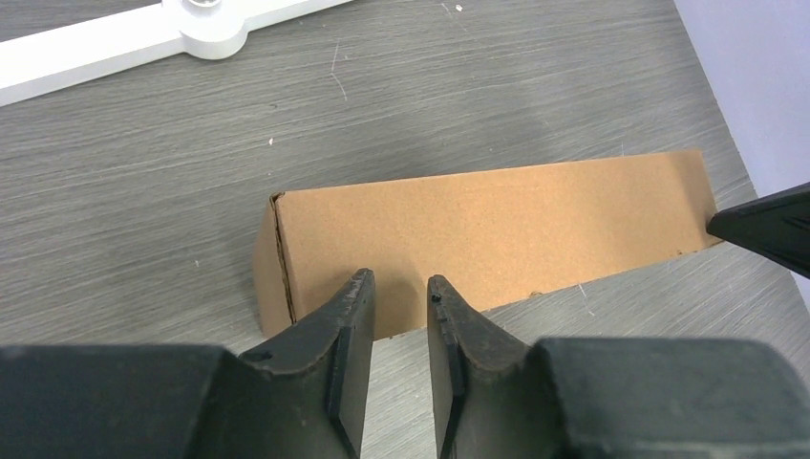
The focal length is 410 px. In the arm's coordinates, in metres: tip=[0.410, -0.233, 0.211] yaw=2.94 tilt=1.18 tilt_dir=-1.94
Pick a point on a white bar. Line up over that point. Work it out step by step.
White bar: at (52, 59)
Going straight down, the gripper lands at: (391, 284)
Offset right in the picture: about -0.185 m
Offset up in the picture: about 0.161 m
Picture right, in the arm's axes = (cos(yaw), sin(yaw)) = (cos(2.94), sin(2.94)) = (-0.980, 0.200)
Picture up, in the arm's axes = (-sin(yaw), cos(yaw)) = (-0.200, -0.980)
Move = offset right * picture right + offset up * picture up = -0.185 * (-0.980, 0.200) + 0.161 * (-0.200, -0.980) = (0.149, -0.195) m
Target = tip + move = (0.410, -0.233) + (0.149, -0.195) = (0.559, -0.428) m
Length of the move = sqrt(0.149^2 + (-0.195)^2) = 0.245 m
Lined up to begin with (within 0.02 m)? 0.245 >= 0.02, so no
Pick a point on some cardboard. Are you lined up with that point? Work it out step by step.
Cardboard: at (532, 229)
Going straight down, the gripper lands at: (391, 284)
Offset right in the picture: about 0.066 m
Offset up in the picture: about 0.028 m
Picture right, in the arm's axes = (cos(yaw), sin(yaw)) = (cos(2.94), sin(2.94)) = (-0.980, 0.200)
Picture up, in the arm's axes = (-sin(yaw), cos(yaw)) = (-0.200, -0.980)
Move = offset right * picture right + offset up * picture up = 0.066 * (-0.980, 0.200) + 0.028 * (-0.200, -0.980) = (-0.070, -0.014) m
Target = tip + move = (0.410, -0.233) + (-0.070, -0.014) = (0.340, -0.247) m
Length of the move = sqrt((-0.070)^2 + (-0.014)^2) = 0.071 m
Lined up (within 0.02 m)? 0.071 >= 0.02, so no
